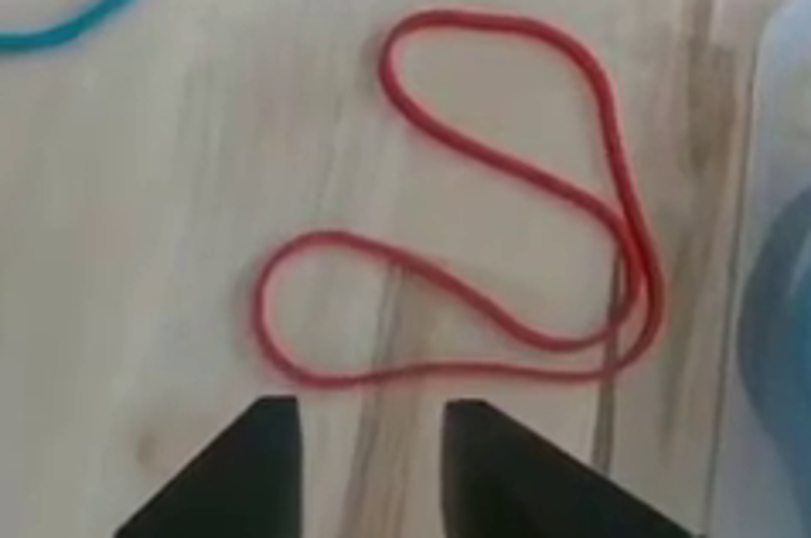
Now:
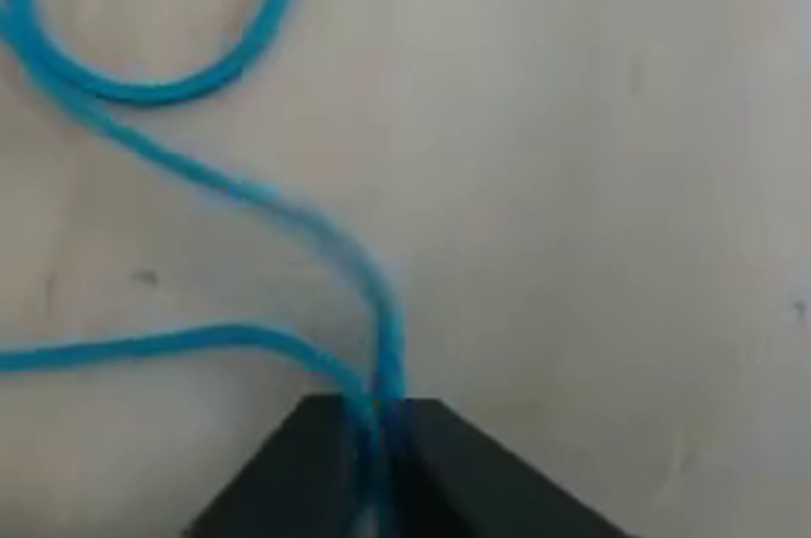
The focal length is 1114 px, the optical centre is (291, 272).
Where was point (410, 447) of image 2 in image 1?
on the gripper
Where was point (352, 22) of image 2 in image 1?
out of view
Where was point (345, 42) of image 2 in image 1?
out of view
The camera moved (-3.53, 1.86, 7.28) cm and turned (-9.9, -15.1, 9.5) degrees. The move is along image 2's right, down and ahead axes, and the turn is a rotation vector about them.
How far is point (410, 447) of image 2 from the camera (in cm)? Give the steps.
In image 1: it moves with the camera, so can't triangulate
Depth ~ 9.9 cm
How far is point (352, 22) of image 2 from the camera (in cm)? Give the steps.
In image 1: out of view, so can't triangulate
Depth ~ 11.7 cm
